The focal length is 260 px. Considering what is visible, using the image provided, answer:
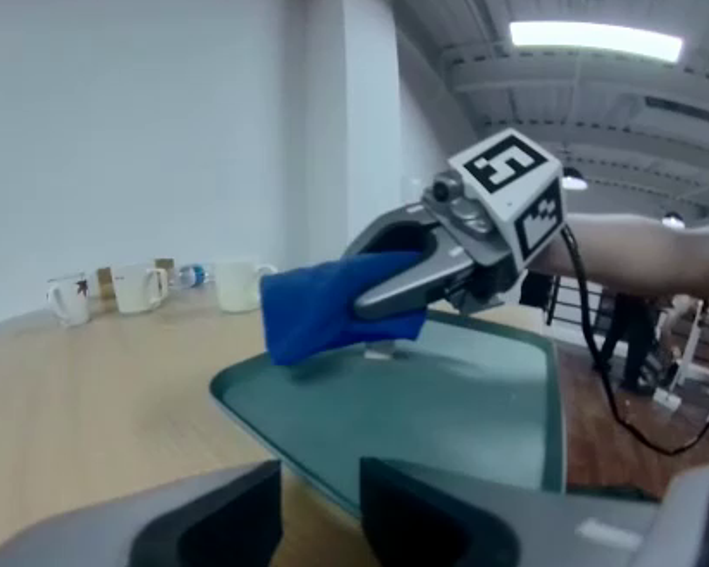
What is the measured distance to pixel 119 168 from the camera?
0.606 meters

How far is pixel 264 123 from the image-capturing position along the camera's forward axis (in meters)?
1.018

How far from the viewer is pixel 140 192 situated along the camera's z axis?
67.0 cm

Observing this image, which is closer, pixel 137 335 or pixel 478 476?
pixel 478 476

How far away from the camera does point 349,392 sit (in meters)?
0.198

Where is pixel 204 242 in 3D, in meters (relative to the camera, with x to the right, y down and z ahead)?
(-0.548, -0.173, 0.874)

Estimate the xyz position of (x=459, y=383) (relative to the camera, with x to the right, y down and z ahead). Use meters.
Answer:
(0.097, 0.086, 0.218)

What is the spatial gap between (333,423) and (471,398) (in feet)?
0.382

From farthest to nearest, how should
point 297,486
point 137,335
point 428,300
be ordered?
point 137,335 → point 428,300 → point 297,486

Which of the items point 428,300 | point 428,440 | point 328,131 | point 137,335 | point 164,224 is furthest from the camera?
point 328,131

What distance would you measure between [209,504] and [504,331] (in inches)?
14.85

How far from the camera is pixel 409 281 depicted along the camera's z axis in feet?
0.668

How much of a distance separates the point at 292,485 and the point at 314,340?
10.1cm

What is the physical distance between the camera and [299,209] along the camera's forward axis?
4.007 ft

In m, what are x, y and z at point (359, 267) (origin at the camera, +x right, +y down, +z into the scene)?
(0.004, -0.012, 0.211)

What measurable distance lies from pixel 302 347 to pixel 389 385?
86mm

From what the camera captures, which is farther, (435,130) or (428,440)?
(435,130)

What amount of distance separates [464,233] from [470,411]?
0.138m

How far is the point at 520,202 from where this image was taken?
0.165m

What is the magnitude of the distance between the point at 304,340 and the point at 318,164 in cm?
117.9

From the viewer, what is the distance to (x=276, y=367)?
0.748ft

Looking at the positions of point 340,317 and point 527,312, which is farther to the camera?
point 527,312

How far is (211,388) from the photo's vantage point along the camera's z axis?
0.166 meters
